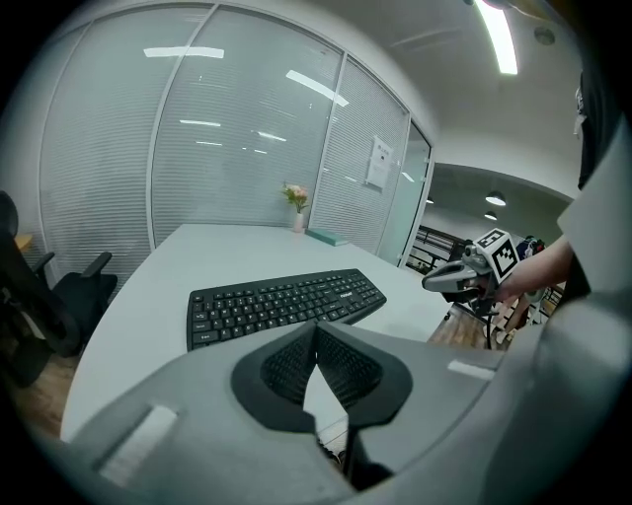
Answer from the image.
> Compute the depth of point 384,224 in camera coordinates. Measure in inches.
69.1 inches
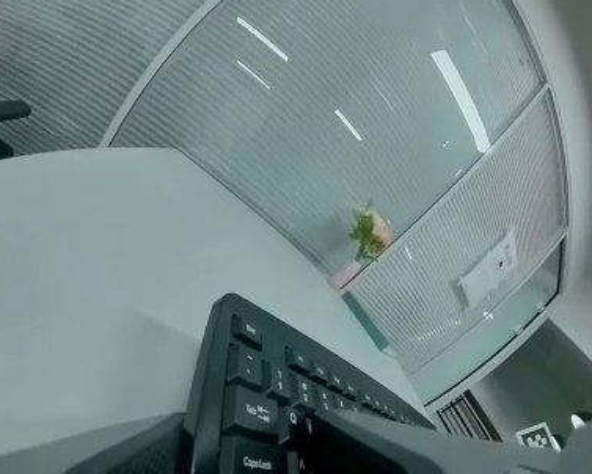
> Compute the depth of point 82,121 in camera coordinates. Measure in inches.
24.2 inches
